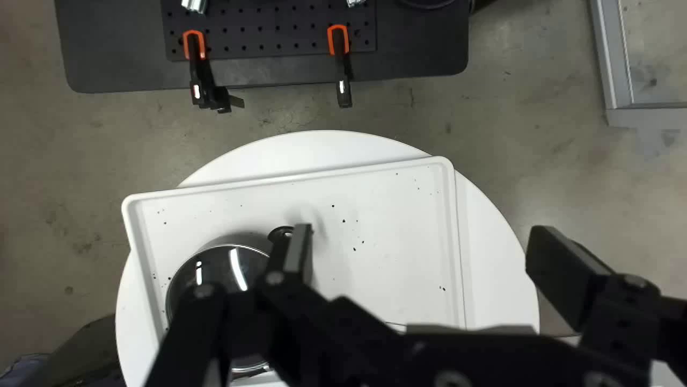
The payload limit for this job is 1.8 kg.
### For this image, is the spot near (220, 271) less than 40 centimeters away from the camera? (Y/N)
N

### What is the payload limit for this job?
The payload limit is 1.8 kg.

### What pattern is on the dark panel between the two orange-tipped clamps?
Rows of small holes

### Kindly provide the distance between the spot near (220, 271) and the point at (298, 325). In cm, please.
70 centimeters

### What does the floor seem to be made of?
Concrete

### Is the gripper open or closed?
The gripper is open, with its fingers spread wide apart.

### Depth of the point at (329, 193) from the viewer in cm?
80 centimeters

